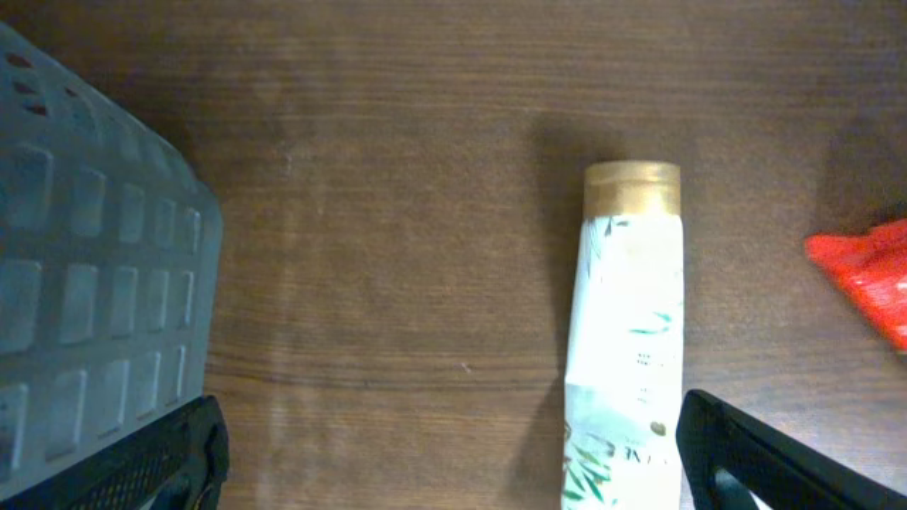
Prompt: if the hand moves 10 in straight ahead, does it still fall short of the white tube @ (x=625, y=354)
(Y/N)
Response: N

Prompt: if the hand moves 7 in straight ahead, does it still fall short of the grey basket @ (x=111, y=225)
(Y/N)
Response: N

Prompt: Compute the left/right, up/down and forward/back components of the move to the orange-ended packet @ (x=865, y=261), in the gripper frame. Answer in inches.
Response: Right by 9.1 in, down by 1.7 in, forward by 6.2 in

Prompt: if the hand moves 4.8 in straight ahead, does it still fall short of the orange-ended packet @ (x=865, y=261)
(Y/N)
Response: Y

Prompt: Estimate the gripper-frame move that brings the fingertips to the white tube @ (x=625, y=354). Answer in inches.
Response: Right by 3.5 in, down by 3.1 in, forward by 4.8 in

